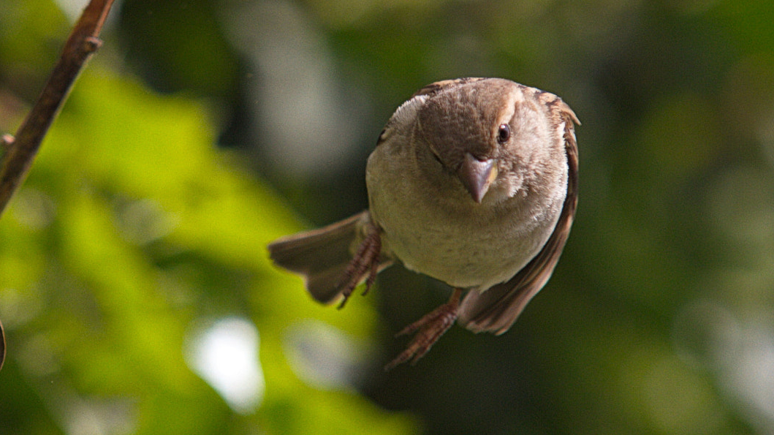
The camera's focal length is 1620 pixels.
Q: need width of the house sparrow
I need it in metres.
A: 0.075 m
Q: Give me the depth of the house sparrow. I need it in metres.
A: 0.518 m
